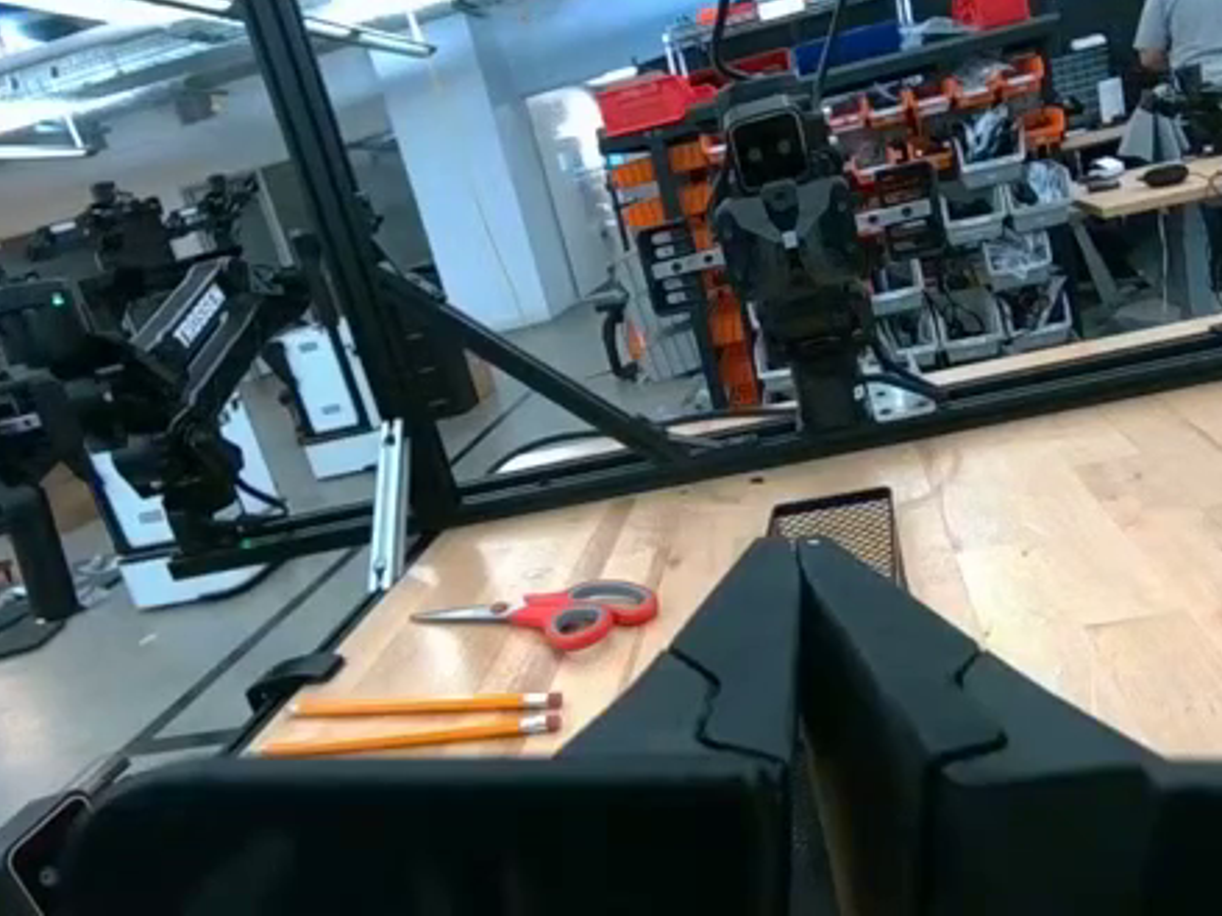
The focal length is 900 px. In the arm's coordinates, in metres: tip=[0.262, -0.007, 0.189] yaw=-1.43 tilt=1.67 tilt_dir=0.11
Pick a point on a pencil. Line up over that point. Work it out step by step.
Pencil: at (544, 722)
Spot straight below the gripper: below the image
Gap right in the image ≈ -0.139 m
Gap up in the image ≈ 0.302 m
Image right, in the arm's axes = (cos(yaw), sin(yaw)) = (cos(-1.43), sin(-1.43)) = (0.140, -0.990)
Image up, in the arm's axes = (-sin(yaw), cos(yaw)) = (0.990, 0.140)
Move = gap right · image right + gap up · image up = -0.139 · (0.140, -0.990) + 0.302 · (0.990, 0.140) = (0.280, 0.180) m
New position = tip + move = (0.262, -0.007) + (0.280, 0.180) = (0.542, 0.173) m
Length of the move = √(0.280² + 0.180²) = 0.333 m
Lined up before the move (within 0.02 m)? 0.333 ≥ 0.02, so no
